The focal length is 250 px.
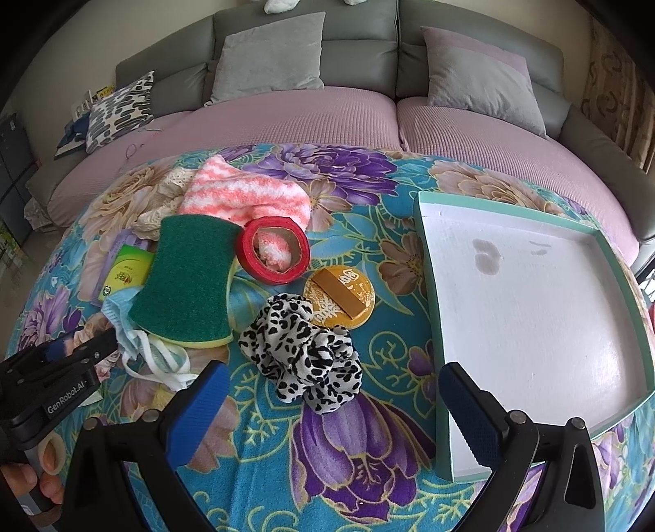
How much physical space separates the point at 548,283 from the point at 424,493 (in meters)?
0.216

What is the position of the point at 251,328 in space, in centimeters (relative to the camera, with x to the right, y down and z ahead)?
(-5.0, 2.5, 15.1)

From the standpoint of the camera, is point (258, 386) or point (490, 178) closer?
point (258, 386)

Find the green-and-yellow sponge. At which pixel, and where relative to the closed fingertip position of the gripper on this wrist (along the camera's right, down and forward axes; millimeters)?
(184, 282), offset (-100, -41, 20)

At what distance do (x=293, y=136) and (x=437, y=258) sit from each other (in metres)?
0.328

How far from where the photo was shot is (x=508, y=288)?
18.2 cm

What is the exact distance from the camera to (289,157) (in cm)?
31.4

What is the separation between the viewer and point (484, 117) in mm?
468

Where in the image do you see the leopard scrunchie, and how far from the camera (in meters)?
(303,356), 0.121 meters

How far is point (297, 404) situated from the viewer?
5.86 inches

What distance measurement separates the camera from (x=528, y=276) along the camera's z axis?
187 millimetres

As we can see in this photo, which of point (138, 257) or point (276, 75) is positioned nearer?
point (138, 257)

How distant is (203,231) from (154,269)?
47 mm

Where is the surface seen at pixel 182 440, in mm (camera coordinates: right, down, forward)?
(-50, 51, 63)

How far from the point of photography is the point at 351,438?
0.135 meters

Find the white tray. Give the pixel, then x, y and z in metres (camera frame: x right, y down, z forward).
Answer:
(531, 307), at (0.176, 0.016, 0.170)

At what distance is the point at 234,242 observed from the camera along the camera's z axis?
0.175 meters

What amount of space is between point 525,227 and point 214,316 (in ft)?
1.030

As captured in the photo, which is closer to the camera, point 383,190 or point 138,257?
point 138,257

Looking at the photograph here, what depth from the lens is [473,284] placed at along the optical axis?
0.615 ft
